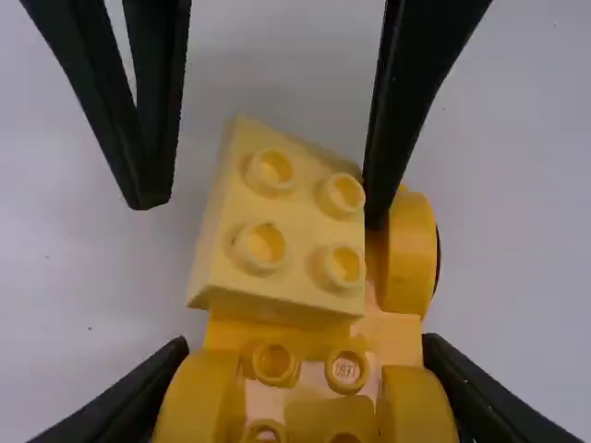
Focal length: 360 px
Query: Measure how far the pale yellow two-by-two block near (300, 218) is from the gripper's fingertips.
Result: Something like 4.2 cm.
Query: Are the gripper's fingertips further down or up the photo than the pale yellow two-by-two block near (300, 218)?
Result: The gripper's fingertips are further down in the photo.
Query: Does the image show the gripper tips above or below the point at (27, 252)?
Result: The gripper tips appear below the point at (27, 252) in the image.
